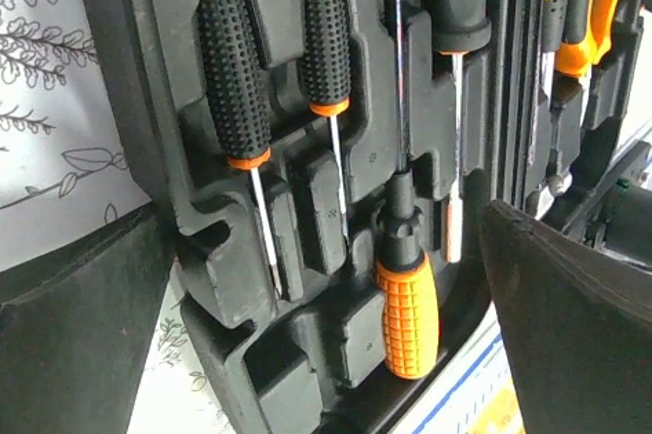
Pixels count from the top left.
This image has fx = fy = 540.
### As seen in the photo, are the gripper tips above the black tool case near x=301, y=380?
Yes.

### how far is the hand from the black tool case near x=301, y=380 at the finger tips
About 6.8 centimetres.

